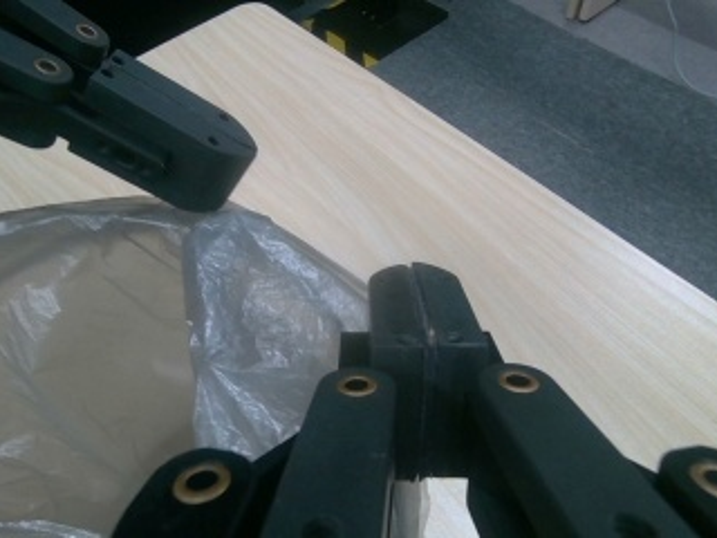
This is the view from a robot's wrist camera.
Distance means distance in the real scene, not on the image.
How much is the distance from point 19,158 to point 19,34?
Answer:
338 millimeters.
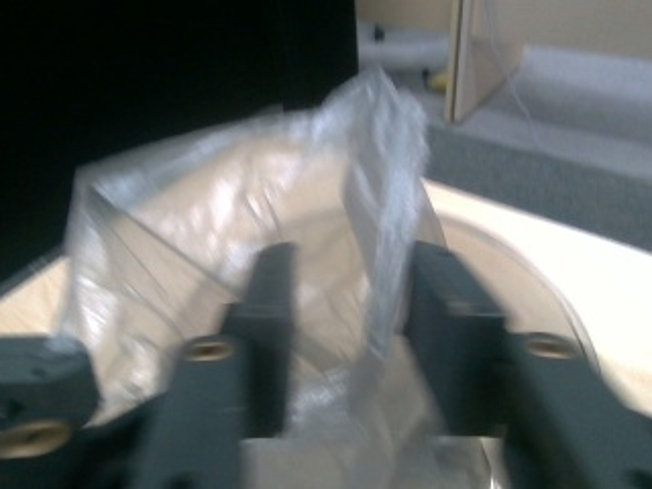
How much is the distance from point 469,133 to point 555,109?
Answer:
368 millimeters.
